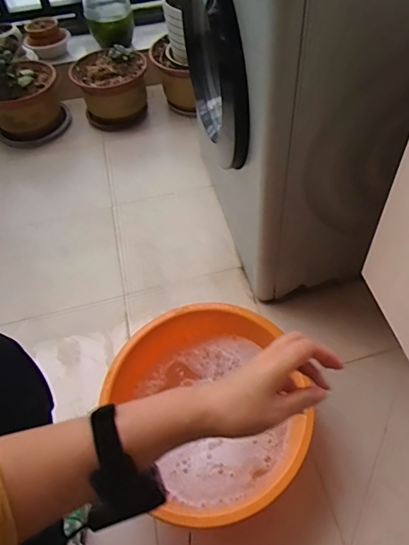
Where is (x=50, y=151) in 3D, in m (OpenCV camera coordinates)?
(-0.482, -0.381, 1.361)

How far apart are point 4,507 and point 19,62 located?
128.4 cm

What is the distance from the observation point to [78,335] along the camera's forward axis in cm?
177.5

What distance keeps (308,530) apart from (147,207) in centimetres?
82.0

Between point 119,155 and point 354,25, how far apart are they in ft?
2.988

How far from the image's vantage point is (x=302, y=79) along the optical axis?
0.547 meters

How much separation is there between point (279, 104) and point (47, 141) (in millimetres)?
996

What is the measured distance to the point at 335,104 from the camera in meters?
0.593

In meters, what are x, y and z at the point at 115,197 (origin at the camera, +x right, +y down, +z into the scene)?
(-0.250, -0.214, 1.231)

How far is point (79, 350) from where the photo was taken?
179.7 cm

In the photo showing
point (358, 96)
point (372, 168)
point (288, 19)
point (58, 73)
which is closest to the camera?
point (288, 19)

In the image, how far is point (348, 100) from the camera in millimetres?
592

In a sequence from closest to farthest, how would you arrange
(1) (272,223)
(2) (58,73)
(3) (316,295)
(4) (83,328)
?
(1) (272,223) → (3) (316,295) → (2) (58,73) → (4) (83,328)

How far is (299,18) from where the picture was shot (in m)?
0.475

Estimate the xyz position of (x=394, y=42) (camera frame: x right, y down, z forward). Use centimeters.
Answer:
(25.0, -30.3, 53.0)

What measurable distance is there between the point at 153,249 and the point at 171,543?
0.644m

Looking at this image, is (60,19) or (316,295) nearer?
(316,295)

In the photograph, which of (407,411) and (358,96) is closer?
(358,96)

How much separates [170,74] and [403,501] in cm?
119.3

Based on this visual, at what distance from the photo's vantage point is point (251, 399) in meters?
0.405

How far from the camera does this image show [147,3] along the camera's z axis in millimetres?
1359

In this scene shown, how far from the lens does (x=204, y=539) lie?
2.550ft
